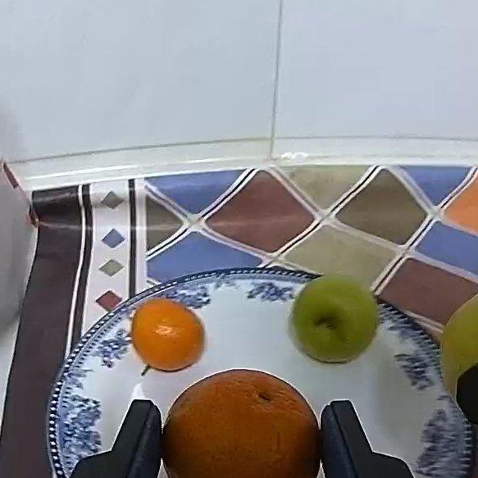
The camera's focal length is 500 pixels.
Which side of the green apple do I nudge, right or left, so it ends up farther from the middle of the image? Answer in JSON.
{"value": "left"}
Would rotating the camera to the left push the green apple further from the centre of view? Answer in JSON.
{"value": "yes"}
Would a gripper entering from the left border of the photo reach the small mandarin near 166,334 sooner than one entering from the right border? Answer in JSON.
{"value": "yes"}
